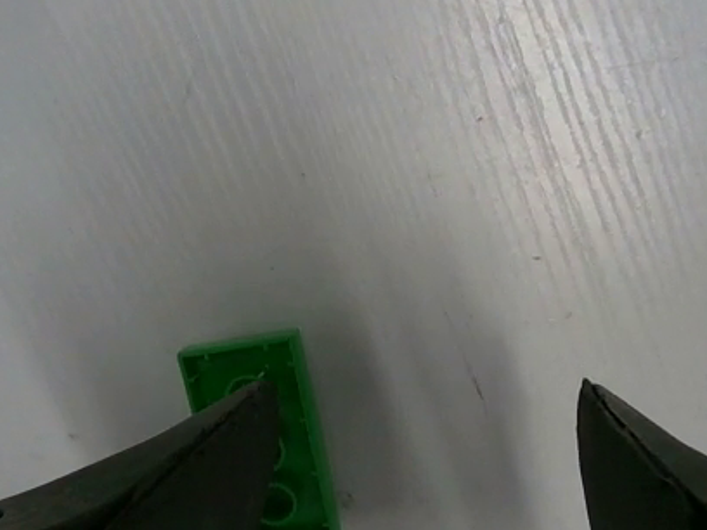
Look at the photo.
The lateral offset of the bright green rectangular plastic brick @ [302, 510] from the gripper fingertips is 0.04 m left.
